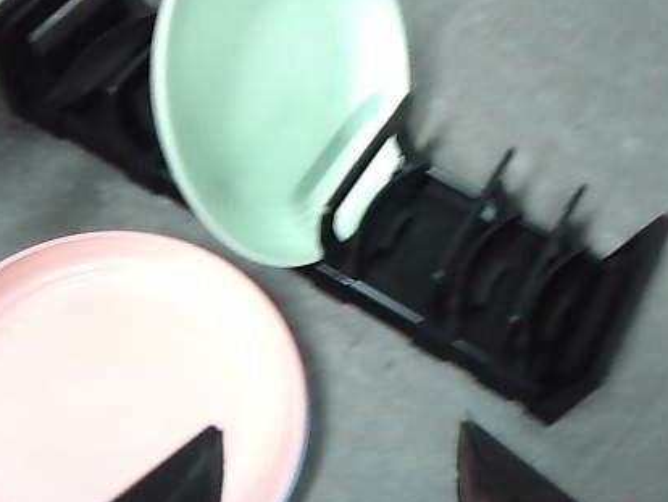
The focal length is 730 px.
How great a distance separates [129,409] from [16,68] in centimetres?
21.9

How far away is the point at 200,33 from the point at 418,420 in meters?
0.243

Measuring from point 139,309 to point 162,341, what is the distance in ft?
0.083

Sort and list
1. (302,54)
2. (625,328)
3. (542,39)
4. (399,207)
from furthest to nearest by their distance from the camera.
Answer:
(542,39), (399,207), (302,54), (625,328)

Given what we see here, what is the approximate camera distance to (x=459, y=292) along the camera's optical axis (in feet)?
1.413

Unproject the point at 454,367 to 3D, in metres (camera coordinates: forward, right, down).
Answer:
(0.438, 0.073, 0.071)

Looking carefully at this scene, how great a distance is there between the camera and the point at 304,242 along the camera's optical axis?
0.433 meters

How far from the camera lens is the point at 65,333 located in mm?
422

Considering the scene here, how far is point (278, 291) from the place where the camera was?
45.3 cm

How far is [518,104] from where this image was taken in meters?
0.545

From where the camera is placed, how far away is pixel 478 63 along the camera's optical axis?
56.1 centimetres

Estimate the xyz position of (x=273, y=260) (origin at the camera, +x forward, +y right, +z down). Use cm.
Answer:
(40.4, -3.4, 0.5)

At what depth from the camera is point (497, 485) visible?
0.094 meters

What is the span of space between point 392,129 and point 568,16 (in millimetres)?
247

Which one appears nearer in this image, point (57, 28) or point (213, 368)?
point (213, 368)

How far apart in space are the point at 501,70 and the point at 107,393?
0.367 m

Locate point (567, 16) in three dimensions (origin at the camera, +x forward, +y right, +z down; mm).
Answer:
(594, 188, -189)

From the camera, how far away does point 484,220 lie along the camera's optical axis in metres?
0.462

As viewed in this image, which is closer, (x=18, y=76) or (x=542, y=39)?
(x=18, y=76)

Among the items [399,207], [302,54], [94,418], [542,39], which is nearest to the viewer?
[94,418]

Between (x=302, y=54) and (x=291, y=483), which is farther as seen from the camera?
(x=302, y=54)

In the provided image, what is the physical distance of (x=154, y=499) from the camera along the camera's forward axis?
0.306ft

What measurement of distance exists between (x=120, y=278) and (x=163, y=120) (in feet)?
0.443
